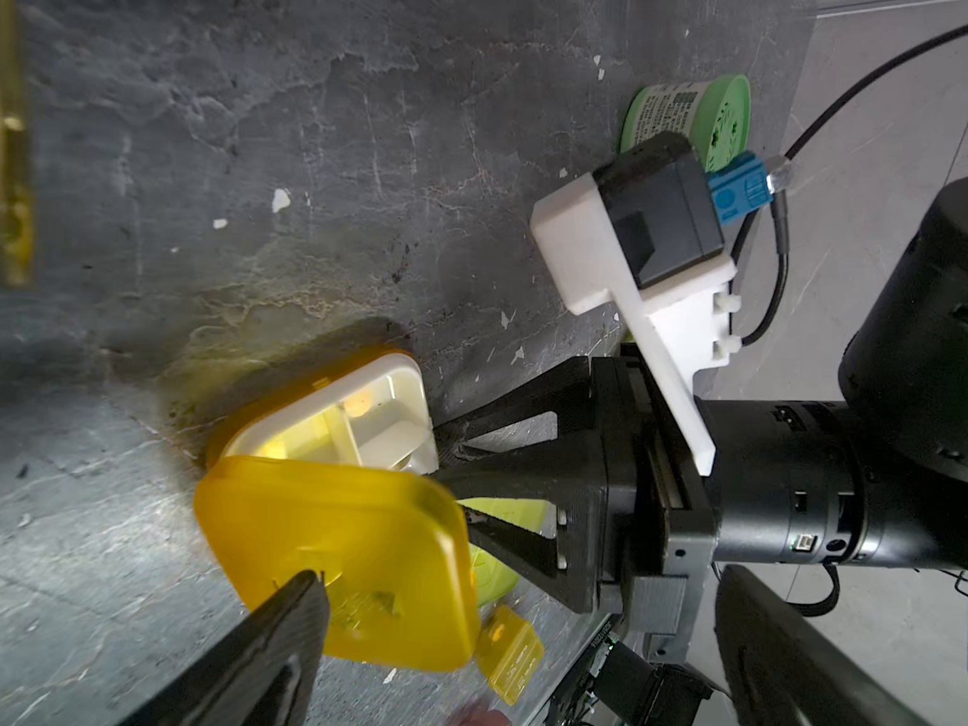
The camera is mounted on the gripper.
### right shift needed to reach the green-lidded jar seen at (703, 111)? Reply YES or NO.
YES

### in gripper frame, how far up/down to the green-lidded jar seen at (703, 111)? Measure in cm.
9.7 cm up

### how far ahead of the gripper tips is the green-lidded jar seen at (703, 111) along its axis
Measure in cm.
18.0 cm

